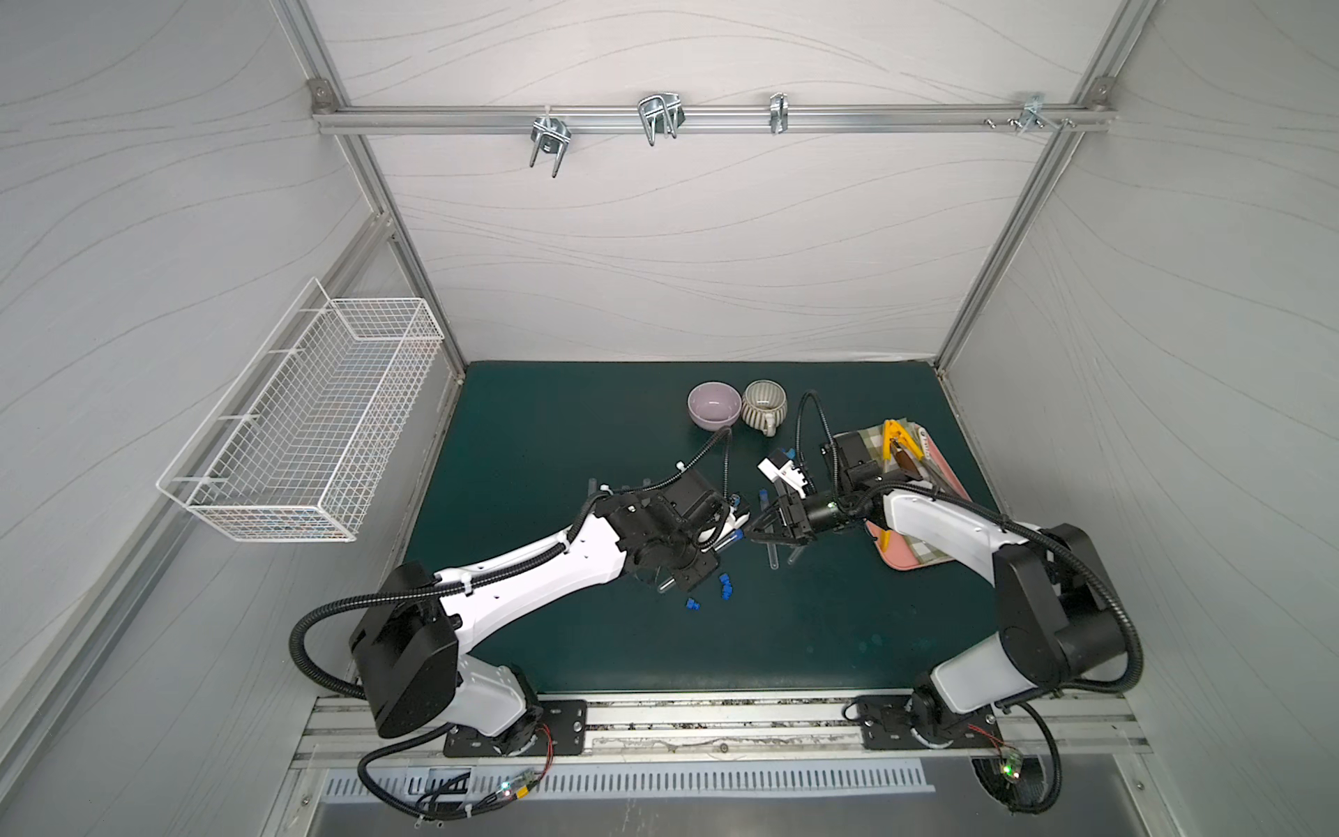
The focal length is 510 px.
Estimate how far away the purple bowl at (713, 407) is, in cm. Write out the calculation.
Physical size ≈ 11.7 cm
Endpoints: (686, 407), (740, 407)
Size in the image = 740 - 686 = 54 px
Depth = focal length * physical size / size in the image = 510 * 11.7 / 54 = 110.5 cm
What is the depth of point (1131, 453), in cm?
76.2
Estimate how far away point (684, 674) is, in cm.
79.6
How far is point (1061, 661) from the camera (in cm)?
44.4
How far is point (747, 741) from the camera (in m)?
0.740
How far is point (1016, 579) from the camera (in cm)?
45.8
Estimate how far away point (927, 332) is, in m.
1.217
